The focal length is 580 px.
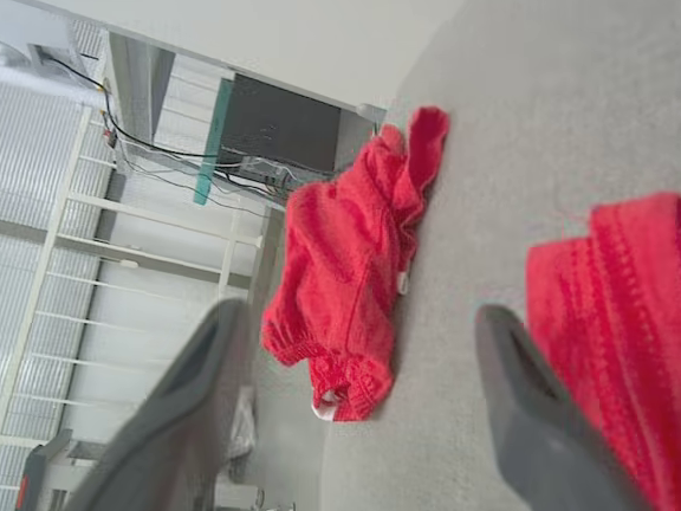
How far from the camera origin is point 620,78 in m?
0.233

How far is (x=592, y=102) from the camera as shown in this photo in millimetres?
245

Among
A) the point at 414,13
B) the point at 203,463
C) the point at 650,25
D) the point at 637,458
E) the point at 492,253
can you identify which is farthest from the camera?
the point at 414,13

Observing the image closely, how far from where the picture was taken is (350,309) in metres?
0.370

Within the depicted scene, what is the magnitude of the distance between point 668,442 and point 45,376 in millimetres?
3034

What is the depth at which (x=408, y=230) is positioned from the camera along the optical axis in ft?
1.333

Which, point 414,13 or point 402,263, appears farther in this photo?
point 414,13

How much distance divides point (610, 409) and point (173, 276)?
293.9cm

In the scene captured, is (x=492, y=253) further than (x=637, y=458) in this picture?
Yes

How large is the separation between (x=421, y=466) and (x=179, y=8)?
95.5 centimetres

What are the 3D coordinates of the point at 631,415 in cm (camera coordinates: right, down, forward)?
(6.0, 3.3, 11.6)

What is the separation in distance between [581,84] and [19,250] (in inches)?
116.59

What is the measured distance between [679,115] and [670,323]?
4.42 inches

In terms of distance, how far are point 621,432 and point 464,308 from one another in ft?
0.623

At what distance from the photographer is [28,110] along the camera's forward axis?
279.6 cm

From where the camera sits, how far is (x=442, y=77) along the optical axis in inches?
18.03

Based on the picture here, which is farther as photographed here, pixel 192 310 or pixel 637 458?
pixel 192 310

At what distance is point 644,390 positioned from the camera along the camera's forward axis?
114mm

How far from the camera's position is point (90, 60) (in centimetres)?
155.6

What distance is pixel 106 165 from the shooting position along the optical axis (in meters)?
2.857

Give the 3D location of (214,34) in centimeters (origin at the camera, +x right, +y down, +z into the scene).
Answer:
(-22.9, -40.2, 110.0)

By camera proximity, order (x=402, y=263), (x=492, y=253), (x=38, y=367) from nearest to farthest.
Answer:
(x=492, y=253) < (x=402, y=263) < (x=38, y=367)

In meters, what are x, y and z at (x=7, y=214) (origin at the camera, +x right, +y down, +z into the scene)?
(-1.531, -0.186, 2.755)
